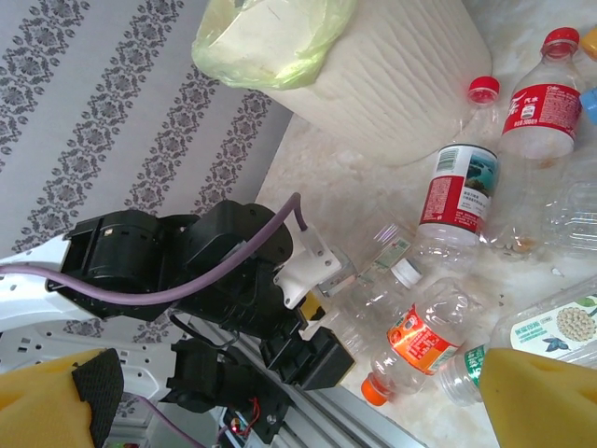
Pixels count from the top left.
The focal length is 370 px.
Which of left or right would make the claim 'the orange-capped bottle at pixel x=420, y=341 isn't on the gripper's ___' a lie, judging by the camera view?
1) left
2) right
2) right
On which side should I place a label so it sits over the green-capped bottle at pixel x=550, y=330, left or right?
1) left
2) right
2) right
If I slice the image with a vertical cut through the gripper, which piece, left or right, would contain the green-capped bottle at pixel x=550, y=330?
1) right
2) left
1) right
